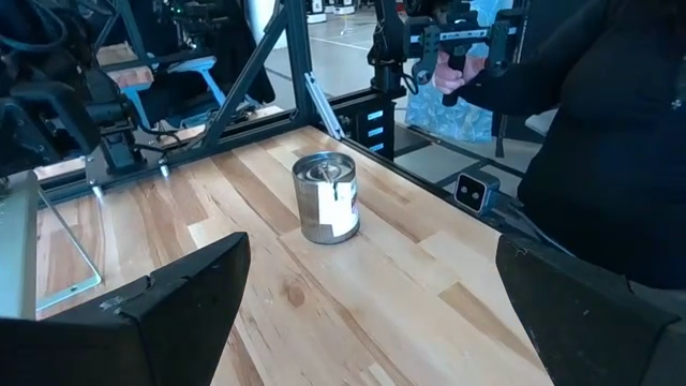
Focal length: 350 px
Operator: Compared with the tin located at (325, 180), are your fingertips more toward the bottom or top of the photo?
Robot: bottom
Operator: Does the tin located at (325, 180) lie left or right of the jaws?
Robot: left
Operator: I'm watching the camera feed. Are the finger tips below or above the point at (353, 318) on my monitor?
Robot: above
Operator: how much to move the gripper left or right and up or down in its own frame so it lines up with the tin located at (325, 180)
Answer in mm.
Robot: left: 34 mm; down: 62 mm
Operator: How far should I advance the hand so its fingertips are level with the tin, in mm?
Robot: 276 mm
